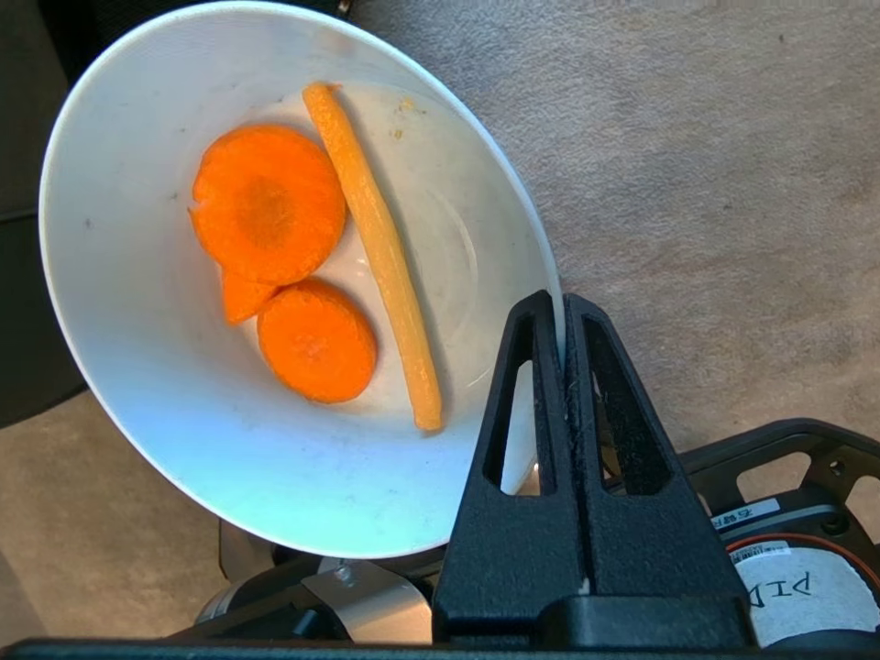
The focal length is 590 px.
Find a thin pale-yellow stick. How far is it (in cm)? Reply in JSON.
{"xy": [375, 247], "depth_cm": 15.2}
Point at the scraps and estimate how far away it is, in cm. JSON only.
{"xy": [270, 205], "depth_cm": 15.1}
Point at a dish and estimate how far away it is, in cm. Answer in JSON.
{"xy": [151, 367], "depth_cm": 15.2}
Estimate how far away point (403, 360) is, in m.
0.160
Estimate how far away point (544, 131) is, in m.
0.714
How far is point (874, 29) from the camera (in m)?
0.643
